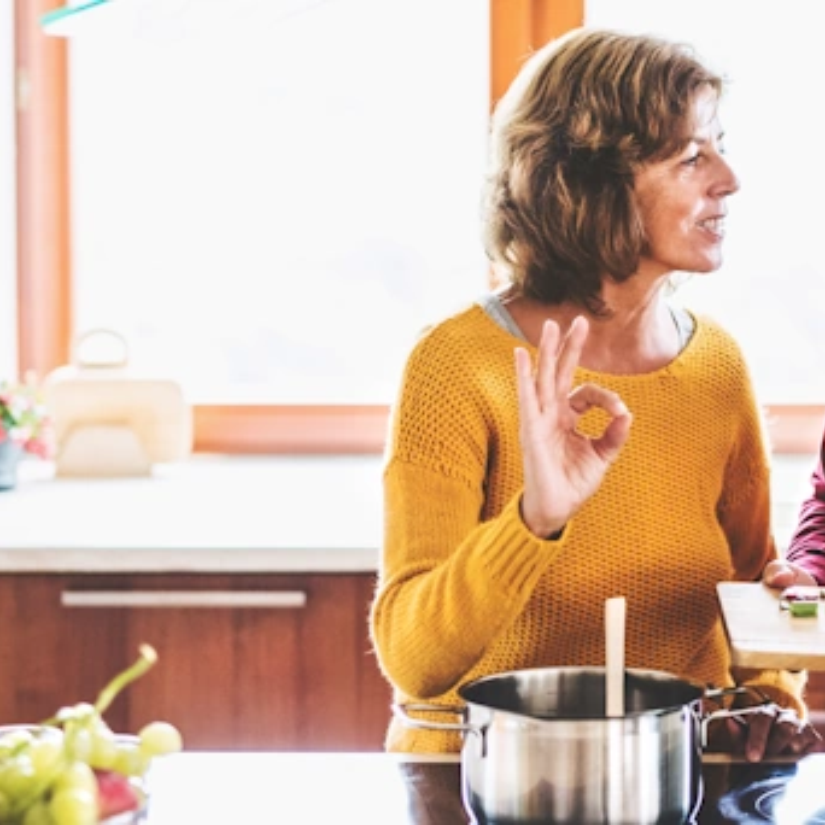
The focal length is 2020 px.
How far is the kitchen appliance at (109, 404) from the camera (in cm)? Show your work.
Opposite edges: (112, 329), (112, 478)
True span ≈ 24.8 cm
Span in pixels = 478 − 329 = 149 px
Distance from the camera = focal length × true span / span in pixels = 2020 × 24.8 / 149 = 336.2 cm
